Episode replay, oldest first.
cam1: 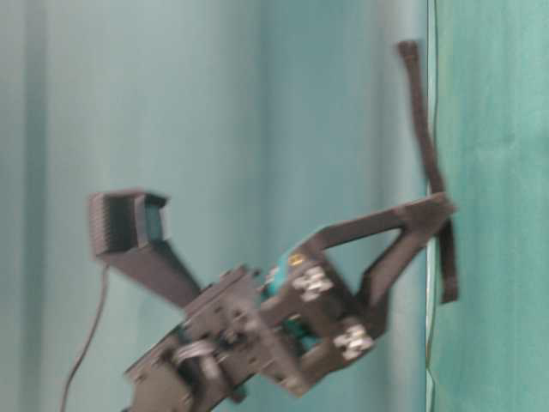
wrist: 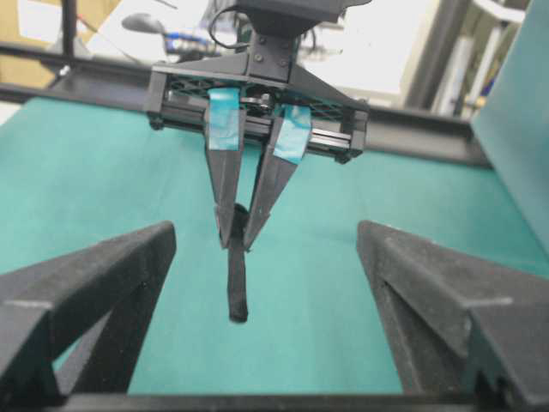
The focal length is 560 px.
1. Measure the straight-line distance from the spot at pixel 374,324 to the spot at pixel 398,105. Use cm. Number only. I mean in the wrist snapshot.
91.6
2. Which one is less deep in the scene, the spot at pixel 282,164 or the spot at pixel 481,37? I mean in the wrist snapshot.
spot at pixel 282,164
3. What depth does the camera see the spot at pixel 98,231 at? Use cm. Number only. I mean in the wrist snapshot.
56.1
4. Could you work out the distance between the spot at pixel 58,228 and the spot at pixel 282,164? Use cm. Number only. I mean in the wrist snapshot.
32.8
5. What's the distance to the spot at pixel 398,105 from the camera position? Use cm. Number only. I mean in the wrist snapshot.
133.2
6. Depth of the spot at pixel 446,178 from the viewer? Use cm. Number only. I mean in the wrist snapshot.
82.8
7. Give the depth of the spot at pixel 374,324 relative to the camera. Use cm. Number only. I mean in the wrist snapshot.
51.8
